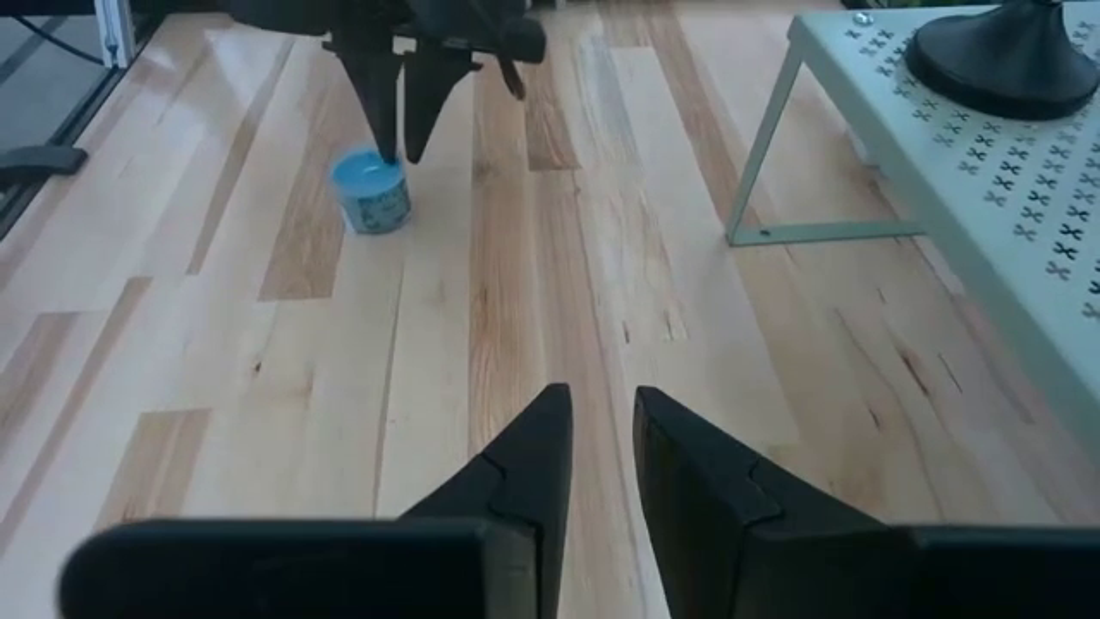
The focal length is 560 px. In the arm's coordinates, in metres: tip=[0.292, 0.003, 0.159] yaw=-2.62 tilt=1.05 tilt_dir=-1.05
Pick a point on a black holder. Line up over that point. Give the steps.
Black holder: at (994, 59)
Spot straight below the gripper: (571, 607)
Gap right in the picture ~ 0.160 m
Gap up in the picture ~ 0.157 m
Picture right, in the arm's axes = (cos(yaw), sin(yaw)) = (cos(-2.62), sin(-2.62)) = (-0.867, -0.498)
Picture up, in the arm's axes = (-sin(yaw), cos(yaw)) = (0.498, -0.867)
Move = gap right * picture right + gap up * picture up = 0.160 * (-0.867, -0.498) + 0.157 * (0.498, -0.867) = (-0.061, -0.216) m
Target = tip + move = (0.292, 0.003) + (-0.061, -0.216) = (0.231, -0.213) m
Distance to move = sqrt((-0.061)**2 + (-0.216)**2) = 0.224 m
Lined up to begin with (within 0.02 m)? 0.224 >= 0.02, so no
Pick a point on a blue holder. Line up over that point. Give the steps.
Blue holder: at (368, 181)
Spot straight below the gripper: (571, 607)
Gap right in the picture ~ -0.128 m
Gap up in the picture ~ 0.239 m
Picture right, in the arm's axes = (cos(yaw), sin(yaw)) = (cos(-2.62), sin(-2.62)) = (-0.867, -0.498)
Picture up, in the arm's axes = (-sin(yaw), cos(yaw)) = (0.498, -0.867)
Move = gap right * picture right + gap up * picture up = -0.128 * (-0.867, -0.498) + 0.239 * (0.498, -0.867) = (0.230, -0.143) m
Target = tip + move = (0.292, 0.003) + (0.230, -0.143) = (0.522, -0.140) m
Distance to move = sqrt(0.230**2 + (-0.143)**2) = 0.271 m
Lined up to begin with (within 0.02 m)? 0.271 >= 0.02, so no
